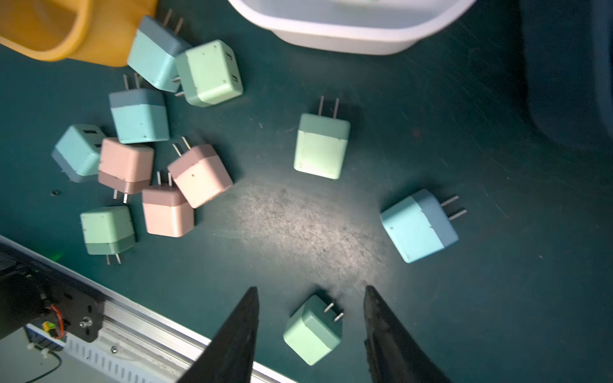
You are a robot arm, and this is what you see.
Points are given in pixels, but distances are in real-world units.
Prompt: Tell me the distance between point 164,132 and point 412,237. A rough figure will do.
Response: ~10 inches

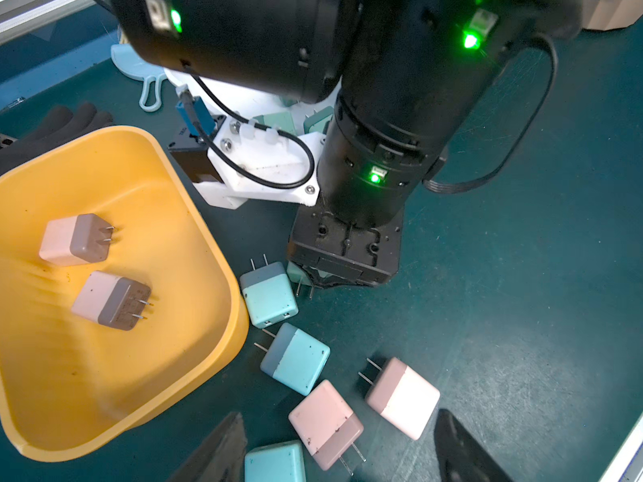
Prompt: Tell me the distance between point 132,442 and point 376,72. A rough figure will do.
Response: ~12 inches

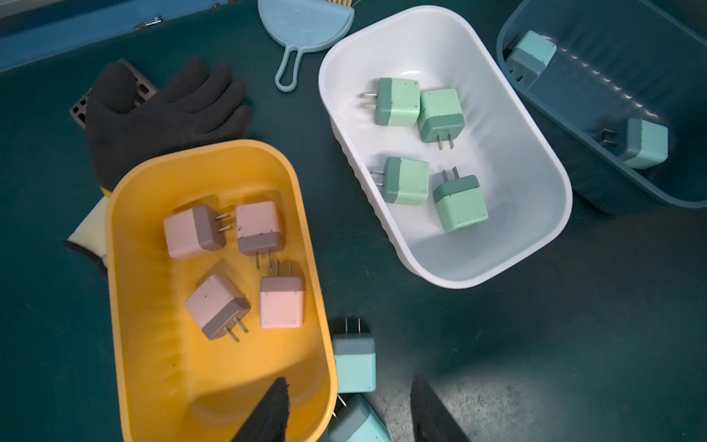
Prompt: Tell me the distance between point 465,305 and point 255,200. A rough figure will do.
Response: ~10 inches

